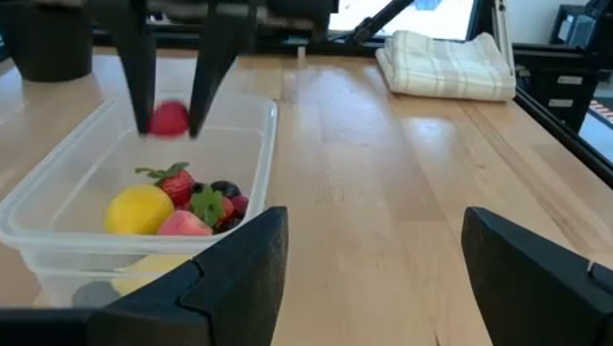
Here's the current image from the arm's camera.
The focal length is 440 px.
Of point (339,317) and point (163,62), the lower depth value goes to point (339,317).
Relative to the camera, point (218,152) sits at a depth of 39 cm.
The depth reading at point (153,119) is 26 cm.
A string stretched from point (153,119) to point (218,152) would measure 13 cm.
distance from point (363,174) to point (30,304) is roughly 27 cm
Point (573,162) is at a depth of 44 cm.
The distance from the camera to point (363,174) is 40 cm.
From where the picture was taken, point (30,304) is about 27 cm away.
